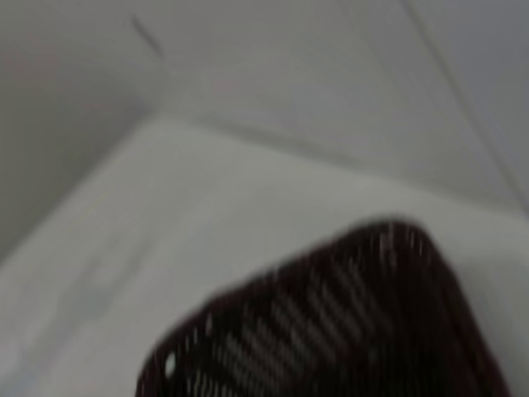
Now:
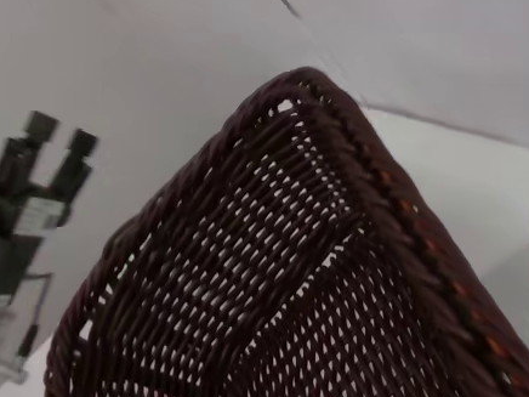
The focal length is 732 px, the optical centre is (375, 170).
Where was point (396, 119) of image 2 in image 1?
[259, 143]
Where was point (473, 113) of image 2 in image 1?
[333, 143]
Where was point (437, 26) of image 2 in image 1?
[300, 73]
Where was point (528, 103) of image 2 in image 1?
[380, 139]
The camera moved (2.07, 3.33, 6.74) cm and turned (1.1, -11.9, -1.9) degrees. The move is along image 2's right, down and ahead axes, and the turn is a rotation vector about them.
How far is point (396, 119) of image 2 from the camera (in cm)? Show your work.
In image 1: (259, 143)
Lens distortion: small
Corrected for the turn = (259, 143) rotated by (-1.1, 11.9, 1.9) degrees = (413, 156)
Disparity in y = 156 - 119 = 37 px
Pixels from centre = 156 - 170 = -14 px
Depth = (focal length × move down - pixels from centre × move ahead) / disparity = (732 × 3.33 - (-14) × 6.74) / 37 = (2437.56 - (-94.36)) / 37 = 2531.92 / 37 = 68.4 cm
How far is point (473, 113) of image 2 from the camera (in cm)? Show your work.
In image 1: (333, 143)
Lens distortion: small
Corrected for the turn = (333, 143) rotated by (-1.1, 11.9, 1.9) degrees = (487, 158)
Disparity in y = 158 - 113 = 45 px
Pixels from centre = 158 - 170 = -12 px
Depth = (focal length × move down - pixels from centre × move ahead) / disparity = (732 × 3.33 - (-12) × 6.74) / 45 = (2437.56 - (-80.88)) / 45 = 2518.44 / 45 = 56.0 cm
